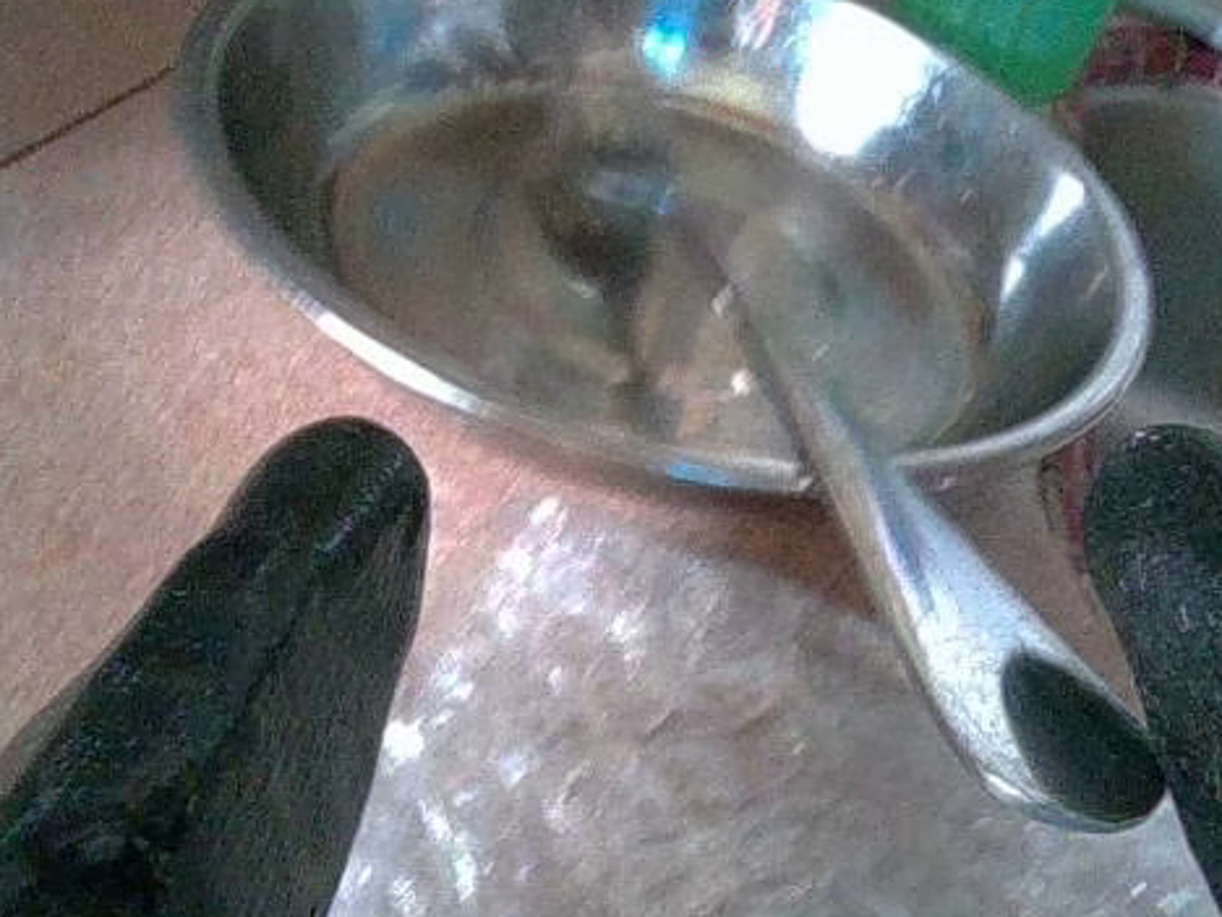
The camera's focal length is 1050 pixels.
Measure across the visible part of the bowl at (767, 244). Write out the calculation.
True size ~ 15.2 cm
Edges: (192, 36), (1131, 377)
Size in the image = sqrt((1131 - 192)**2 + (377 - 36)**2) = 999 px
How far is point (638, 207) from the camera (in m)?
0.208
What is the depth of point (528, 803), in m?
0.108
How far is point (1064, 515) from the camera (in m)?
0.182
